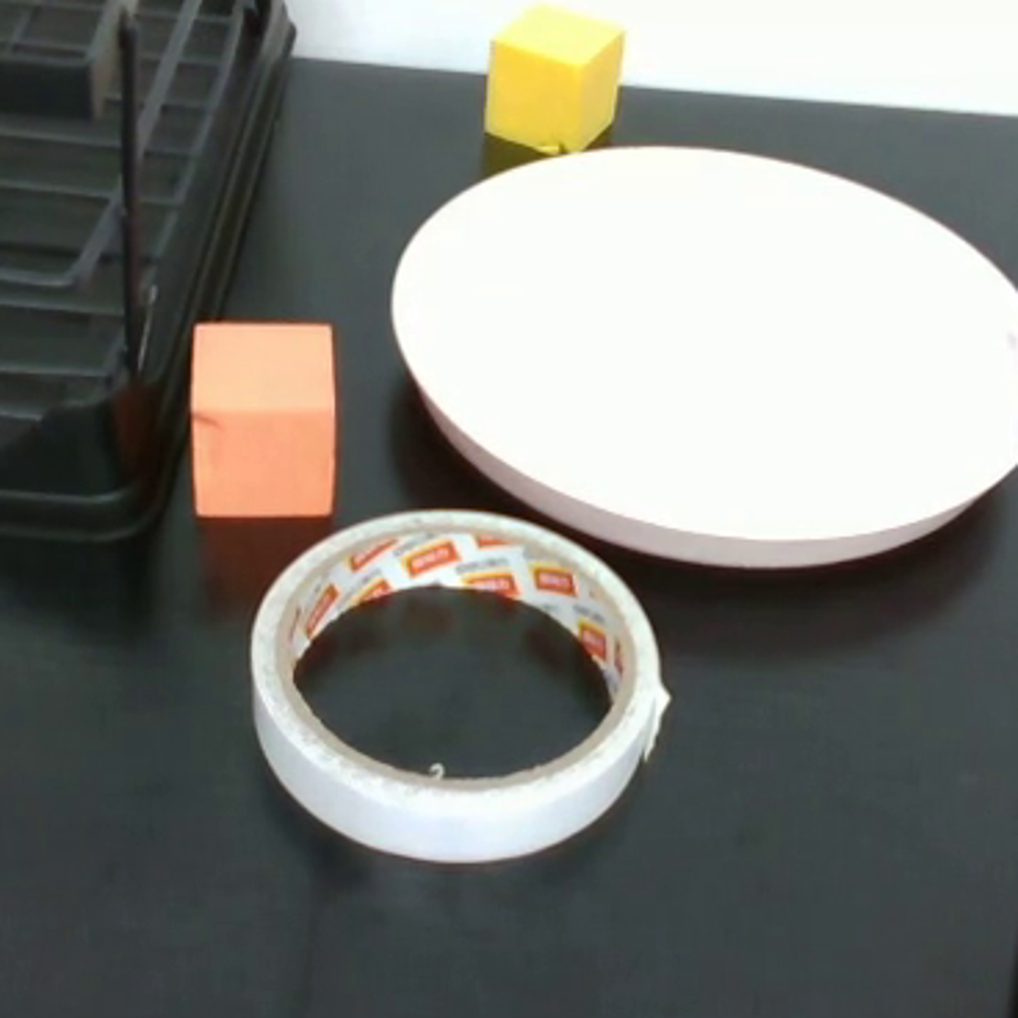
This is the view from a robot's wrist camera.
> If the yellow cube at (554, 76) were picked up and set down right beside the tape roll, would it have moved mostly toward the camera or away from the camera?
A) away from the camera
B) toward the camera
B
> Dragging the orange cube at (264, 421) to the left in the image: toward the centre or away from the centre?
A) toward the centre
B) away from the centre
B
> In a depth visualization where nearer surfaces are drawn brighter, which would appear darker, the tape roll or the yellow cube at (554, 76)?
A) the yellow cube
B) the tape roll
A
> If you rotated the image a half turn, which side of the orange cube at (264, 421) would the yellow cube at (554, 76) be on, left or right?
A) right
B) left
B
